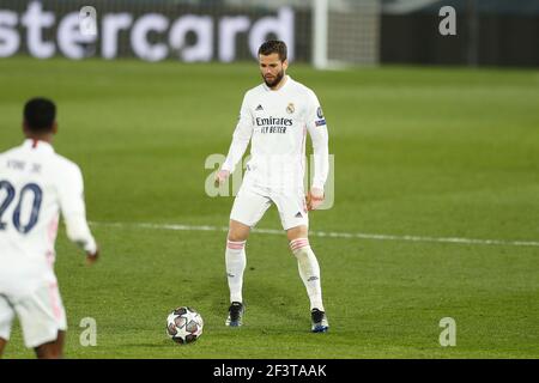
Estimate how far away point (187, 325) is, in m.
19.922
